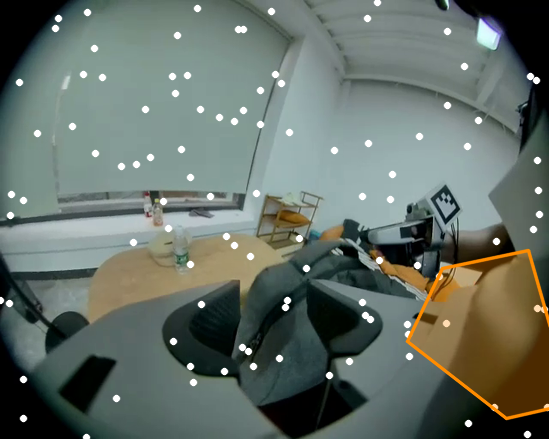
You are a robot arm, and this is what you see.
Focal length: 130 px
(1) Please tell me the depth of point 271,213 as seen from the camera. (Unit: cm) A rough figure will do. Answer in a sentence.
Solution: In this image, the depth of point 271,213 is roughly 180 cm.
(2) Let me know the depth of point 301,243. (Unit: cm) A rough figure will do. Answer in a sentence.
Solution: The photo places point 301,243 at a depth of 222 cm.
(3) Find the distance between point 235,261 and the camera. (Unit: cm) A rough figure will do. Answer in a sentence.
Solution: The camera sees point 235,261 at a depth of 80 cm.
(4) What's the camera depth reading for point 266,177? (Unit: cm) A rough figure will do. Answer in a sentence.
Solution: Seen from the camera, point 266,177 lies at a depth of 149 cm.
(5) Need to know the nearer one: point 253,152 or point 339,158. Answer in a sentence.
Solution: Between point 253,152 and point 339,158, the lens is nearest to point 253,152.
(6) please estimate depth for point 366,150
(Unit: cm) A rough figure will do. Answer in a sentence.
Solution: Point 366,150 has a depth from the camera of 174 cm.
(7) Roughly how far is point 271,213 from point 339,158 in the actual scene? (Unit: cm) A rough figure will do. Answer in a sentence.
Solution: The distance of point 271,213 from point 339,158 is about 158 cm.
